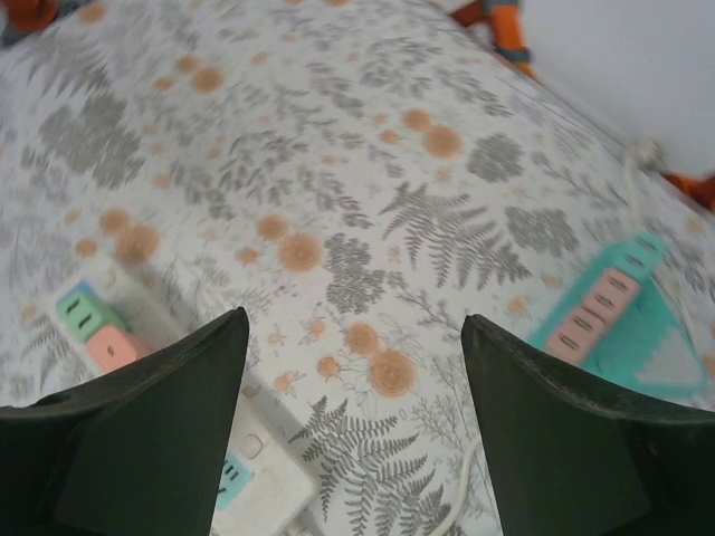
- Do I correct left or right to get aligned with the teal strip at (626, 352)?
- I'd say right.
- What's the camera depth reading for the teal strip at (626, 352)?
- 343 millimetres, roughly.
